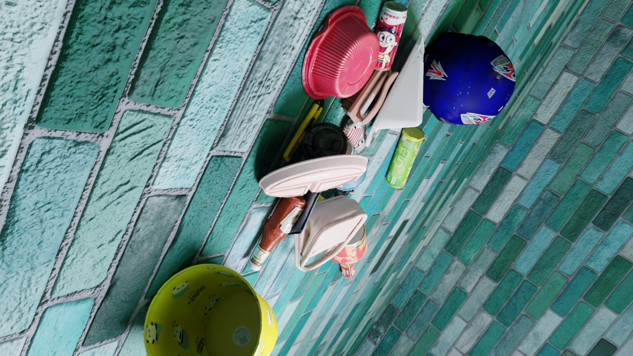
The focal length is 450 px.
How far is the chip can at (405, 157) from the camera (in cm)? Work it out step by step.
Edges: (415, 127), (394, 188)
Physical span across the view ≈ 21.3 cm
Apparent span = √((415 − 394)² + (188 − 127)²) = 65 px
Distance from the camera = focal length × physical span / apparent span = 450 × 21.3 / 65 = 147.5 cm
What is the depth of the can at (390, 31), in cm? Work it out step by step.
Edges: (396, 2), (376, 69)
Physical span across the view ≈ 14.9 cm
Apparent span = √((396 − 376)² + (69 − 2)²) = 70 px
Distance from the camera = focal length × physical span / apparent span = 450 × 14.9 / 70 = 95.8 cm
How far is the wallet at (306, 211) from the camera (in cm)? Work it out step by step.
Edges: (312, 192), (294, 234)
Physical span across the view ≈ 10.8 cm
Apparent span = √((312 − 294)² + (234 − 192)²) = 46 px
Distance from the camera = focal length × physical span / apparent span = 450 × 10.8 / 46 = 105.7 cm
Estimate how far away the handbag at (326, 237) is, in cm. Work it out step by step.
Edges: (295, 264), (365, 213)
Physical span across the view ≈ 23.3 cm
Apparent span = √((365 − 295)² + (264 − 213)²) = 87 px
Distance from the camera = focal length × physical span / apparent span = 450 × 23.3 / 87 = 120.5 cm
